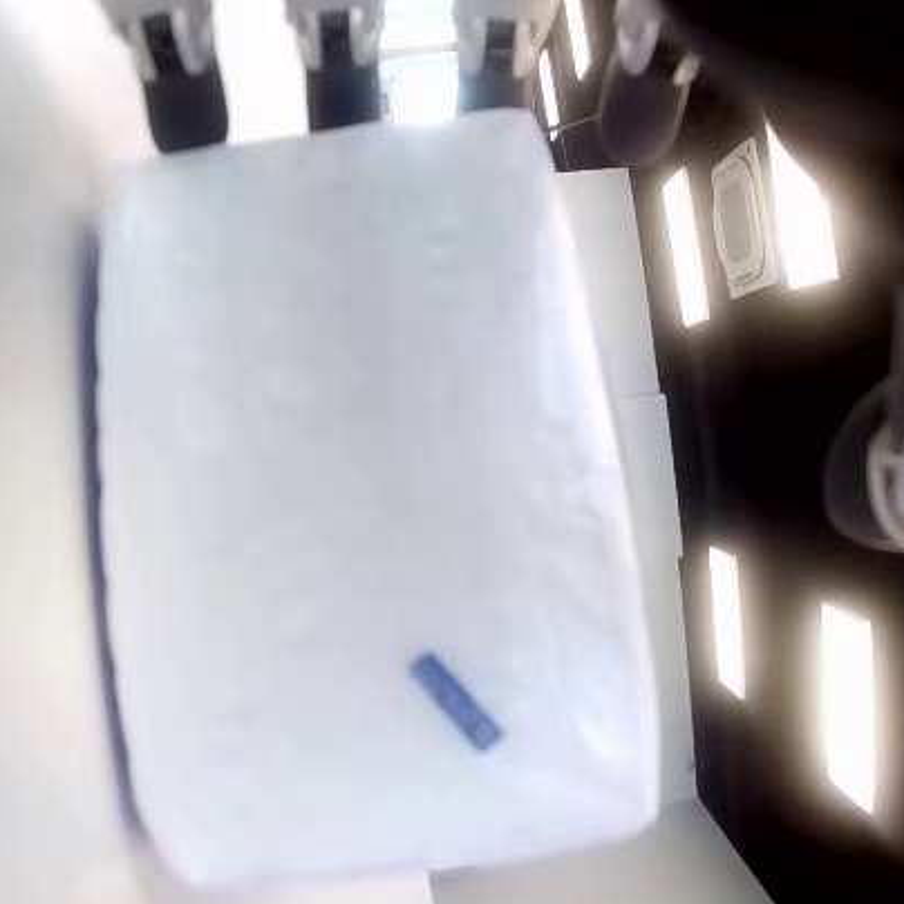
How wide should I open the fingers to get around the pack located at (368, 497) in cm? No need to be exact.
=> I'd put it at 7 centimeters.
what is distance of the pack located at (368, 497) to the camera
Use cm. No need to be exact.
=> The pack located at (368, 497) sits about 11 centimeters away.
